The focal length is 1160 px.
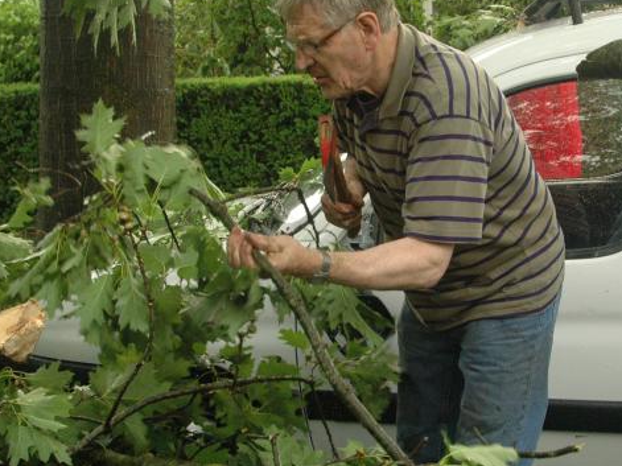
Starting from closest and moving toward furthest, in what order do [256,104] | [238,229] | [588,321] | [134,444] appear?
[238,229], [134,444], [588,321], [256,104]

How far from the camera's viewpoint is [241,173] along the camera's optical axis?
10.0 m

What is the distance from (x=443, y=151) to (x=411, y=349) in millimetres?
841

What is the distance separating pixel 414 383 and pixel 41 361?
1738 millimetres

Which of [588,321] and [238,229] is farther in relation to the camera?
[588,321]

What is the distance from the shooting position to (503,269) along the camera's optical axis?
2.78m

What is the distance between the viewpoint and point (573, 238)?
3.91 m

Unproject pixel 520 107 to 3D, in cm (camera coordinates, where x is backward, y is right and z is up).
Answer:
(-404, 73, 44)

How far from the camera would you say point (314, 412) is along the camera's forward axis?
3879 millimetres

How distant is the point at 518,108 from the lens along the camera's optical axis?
4042 millimetres

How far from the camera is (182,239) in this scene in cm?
289

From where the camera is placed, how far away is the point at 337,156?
2794 millimetres

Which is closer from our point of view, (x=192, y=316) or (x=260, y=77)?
(x=192, y=316)

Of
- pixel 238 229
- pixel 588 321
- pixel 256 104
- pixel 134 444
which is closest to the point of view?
pixel 238 229

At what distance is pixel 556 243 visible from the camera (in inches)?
113

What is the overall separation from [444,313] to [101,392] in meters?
0.87

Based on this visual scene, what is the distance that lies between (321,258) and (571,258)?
170 centimetres

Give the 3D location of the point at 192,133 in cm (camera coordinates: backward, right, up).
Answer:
(-1010, -102, 85)

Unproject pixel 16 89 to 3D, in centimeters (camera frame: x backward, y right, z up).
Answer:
(-1035, -258, 126)

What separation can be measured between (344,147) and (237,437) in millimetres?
785

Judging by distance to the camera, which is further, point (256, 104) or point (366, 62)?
point (256, 104)

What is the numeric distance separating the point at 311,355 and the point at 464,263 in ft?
2.10

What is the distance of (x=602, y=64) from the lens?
8.18ft
